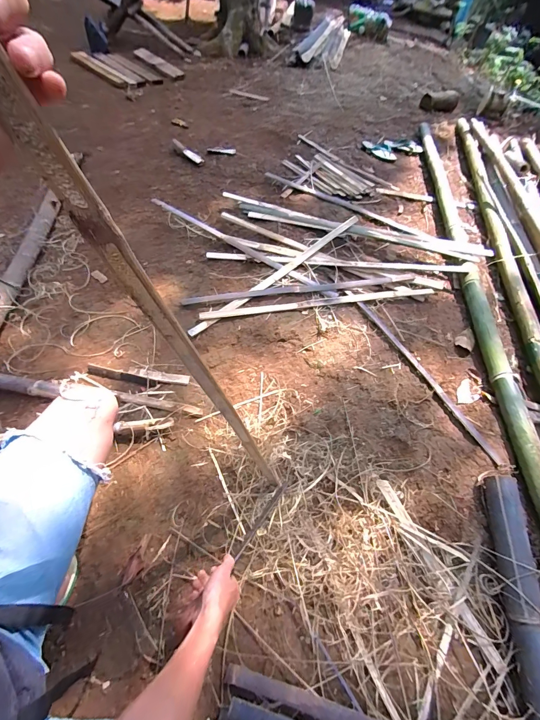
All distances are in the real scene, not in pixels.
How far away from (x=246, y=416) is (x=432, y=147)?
208.1 centimetres

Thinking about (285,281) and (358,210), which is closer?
(285,281)

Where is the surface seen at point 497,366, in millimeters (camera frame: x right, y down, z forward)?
(719, 22, 1034)

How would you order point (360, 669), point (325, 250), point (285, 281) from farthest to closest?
1. point (325, 250)
2. point (285, 281)
3. point (360, 669)

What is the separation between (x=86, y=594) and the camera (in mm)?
658

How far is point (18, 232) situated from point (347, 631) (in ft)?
5.555

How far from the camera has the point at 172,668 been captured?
1.352ft

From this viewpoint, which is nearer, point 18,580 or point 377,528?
point 18,580

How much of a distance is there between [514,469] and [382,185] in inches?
58.35

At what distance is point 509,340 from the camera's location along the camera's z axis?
46.38 inches

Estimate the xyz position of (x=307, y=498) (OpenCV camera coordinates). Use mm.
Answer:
(92, 337, 793)

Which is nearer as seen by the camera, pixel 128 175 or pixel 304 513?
pixel 304 513

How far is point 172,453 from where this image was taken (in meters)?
0.854

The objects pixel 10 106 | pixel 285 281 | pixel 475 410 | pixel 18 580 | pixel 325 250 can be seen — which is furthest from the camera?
pixel 325 250

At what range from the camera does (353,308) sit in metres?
1.170

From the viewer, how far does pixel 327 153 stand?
183.0 cm

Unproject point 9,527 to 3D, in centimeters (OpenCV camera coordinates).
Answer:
(-36.3, 23.4, 45.5)

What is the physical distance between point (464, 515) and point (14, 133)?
102.6 centimetres

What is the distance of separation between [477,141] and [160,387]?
2.383 meters

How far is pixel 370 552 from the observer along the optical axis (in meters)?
0.731

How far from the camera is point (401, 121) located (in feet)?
7.367

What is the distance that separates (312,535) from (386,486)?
218 mm

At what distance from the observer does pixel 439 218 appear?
5.271ft
